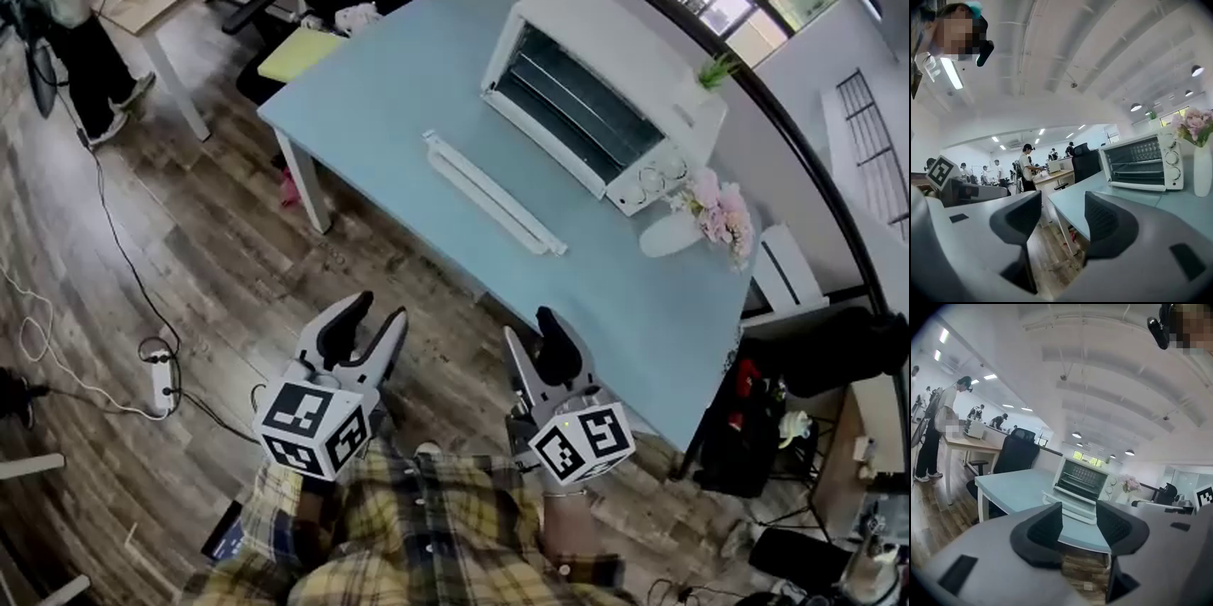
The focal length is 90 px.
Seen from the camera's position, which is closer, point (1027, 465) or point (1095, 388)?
point (1027, 465)

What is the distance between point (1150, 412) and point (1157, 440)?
158.5 cm

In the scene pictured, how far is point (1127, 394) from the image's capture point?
210.3 centimetres

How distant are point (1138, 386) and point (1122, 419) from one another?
5.857 ft

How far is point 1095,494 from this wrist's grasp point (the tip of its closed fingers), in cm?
57.4

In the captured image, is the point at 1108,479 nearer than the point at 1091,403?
Yes

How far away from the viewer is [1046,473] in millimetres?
1008

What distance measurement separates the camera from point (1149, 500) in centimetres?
78.4

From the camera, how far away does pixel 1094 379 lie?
219.7 centimetres

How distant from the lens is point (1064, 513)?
0.371m

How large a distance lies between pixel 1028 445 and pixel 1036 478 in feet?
1.849

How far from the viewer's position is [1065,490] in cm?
60.8

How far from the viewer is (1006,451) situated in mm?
1127

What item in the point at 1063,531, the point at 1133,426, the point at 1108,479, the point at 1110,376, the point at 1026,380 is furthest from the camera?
the point at 1133,426

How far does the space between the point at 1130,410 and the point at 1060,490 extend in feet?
12.567

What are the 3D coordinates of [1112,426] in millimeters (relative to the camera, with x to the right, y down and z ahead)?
(2473, -1448, 3816)

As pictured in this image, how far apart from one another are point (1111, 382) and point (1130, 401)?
40.97 inches

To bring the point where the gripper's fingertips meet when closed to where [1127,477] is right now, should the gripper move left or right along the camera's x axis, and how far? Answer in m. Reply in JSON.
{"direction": "right", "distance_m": 0.358}

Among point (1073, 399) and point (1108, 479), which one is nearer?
point (1108, 479)

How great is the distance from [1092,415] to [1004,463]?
4147mm

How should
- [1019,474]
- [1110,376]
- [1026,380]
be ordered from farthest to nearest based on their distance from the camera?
[1026,380]
[1110,376]
[1019,474]

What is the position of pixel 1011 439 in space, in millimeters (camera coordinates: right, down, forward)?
(-683, -209, 1149)

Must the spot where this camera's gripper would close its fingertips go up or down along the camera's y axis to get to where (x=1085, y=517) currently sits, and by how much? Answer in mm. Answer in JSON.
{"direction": "down", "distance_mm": 245}

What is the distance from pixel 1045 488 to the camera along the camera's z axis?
0.608 metres

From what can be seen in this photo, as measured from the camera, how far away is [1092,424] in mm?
4473

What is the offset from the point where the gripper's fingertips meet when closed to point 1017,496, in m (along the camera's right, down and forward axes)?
(-0.251, 0.145, 0.297)

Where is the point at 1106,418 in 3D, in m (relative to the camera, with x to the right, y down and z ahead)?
(2.023, -1.754, 3.634)
